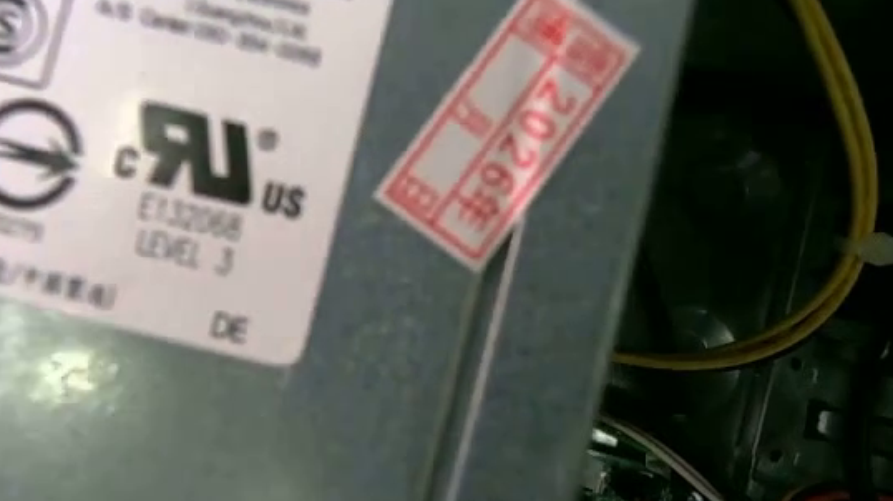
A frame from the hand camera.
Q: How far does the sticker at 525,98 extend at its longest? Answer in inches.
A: 0.6 inches
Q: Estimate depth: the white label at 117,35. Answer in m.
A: 0.035 meters
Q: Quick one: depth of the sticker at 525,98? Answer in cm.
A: 3.5 centimeters
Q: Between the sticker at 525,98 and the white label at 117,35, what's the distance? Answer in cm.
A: 2.2 centimeters
